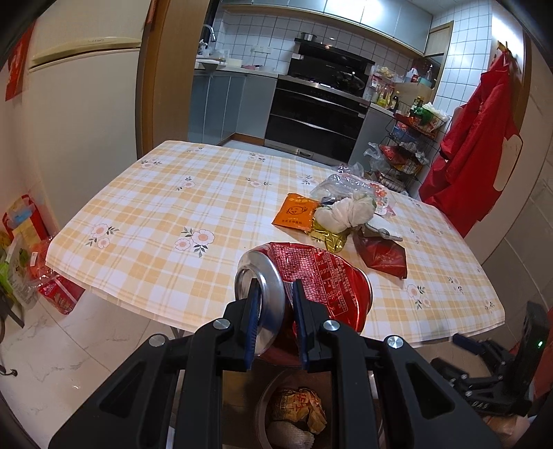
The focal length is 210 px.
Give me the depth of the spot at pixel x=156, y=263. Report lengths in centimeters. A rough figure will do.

Roughly 29 centimeters.

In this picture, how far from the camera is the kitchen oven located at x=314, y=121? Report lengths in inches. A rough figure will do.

I'd estimate 73 inches.

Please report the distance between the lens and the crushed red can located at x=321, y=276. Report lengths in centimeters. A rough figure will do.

The camera is 14 centimeters from the crushed red can located at x=321, y=276.

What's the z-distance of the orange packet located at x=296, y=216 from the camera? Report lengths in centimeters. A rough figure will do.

Maybe 42 centimeters.

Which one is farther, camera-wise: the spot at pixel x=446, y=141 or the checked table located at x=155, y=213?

The spot at pixel x=446, y=141 is deeper.

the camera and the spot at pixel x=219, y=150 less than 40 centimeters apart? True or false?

False.

